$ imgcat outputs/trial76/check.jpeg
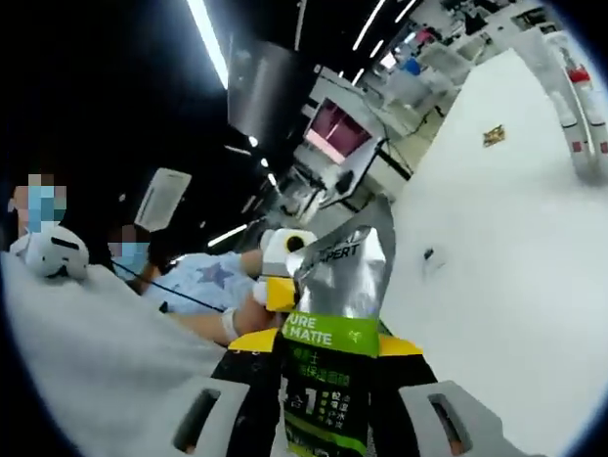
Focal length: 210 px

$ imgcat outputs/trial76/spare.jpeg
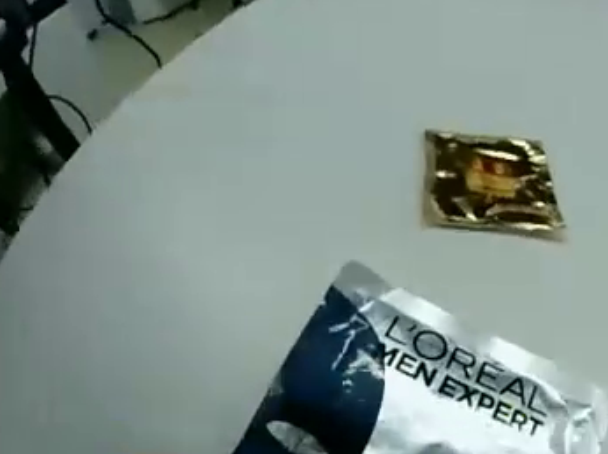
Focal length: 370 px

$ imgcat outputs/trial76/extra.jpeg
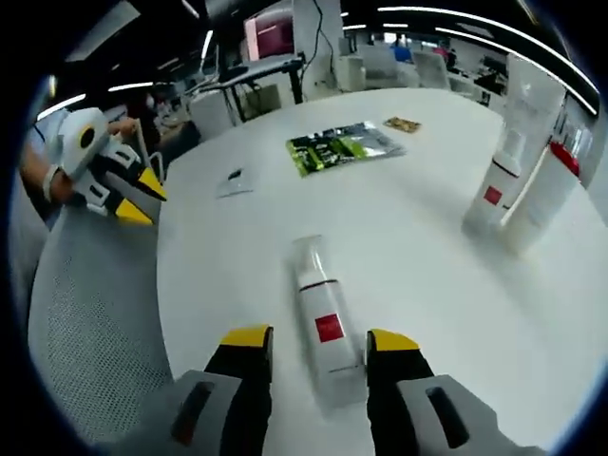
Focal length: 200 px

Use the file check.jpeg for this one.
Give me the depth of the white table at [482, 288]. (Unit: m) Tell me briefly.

Looks like 0.18 metres.

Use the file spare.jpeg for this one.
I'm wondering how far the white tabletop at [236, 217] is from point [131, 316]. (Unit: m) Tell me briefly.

About 0.07 metres apart.

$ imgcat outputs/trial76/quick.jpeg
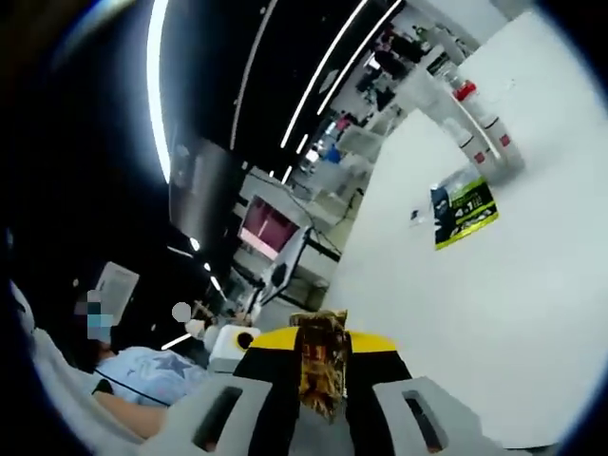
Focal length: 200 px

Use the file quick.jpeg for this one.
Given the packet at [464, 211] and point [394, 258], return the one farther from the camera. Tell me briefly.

Looks like point [394, 258].

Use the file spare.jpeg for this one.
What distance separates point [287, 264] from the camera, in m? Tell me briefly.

0.16 metres or so.

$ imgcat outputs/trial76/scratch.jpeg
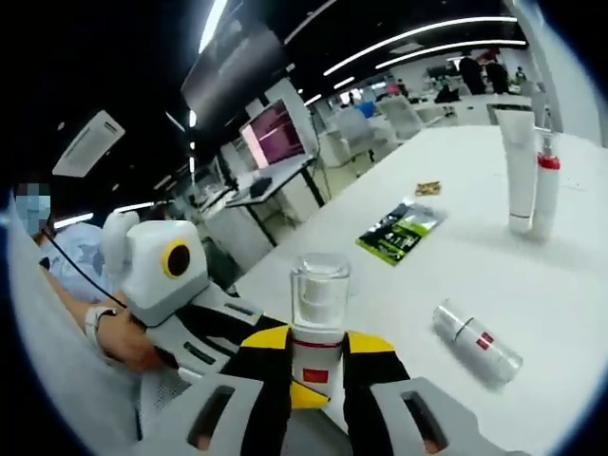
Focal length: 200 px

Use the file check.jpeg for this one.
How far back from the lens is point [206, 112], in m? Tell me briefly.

Approximately 2.22 metres.

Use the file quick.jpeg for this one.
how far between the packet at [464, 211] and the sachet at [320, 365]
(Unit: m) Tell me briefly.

My estimate is 0.29 metres.

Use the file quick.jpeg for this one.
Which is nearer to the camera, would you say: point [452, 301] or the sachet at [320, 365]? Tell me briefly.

It looks like the sachet at [320, 365] is nearer.

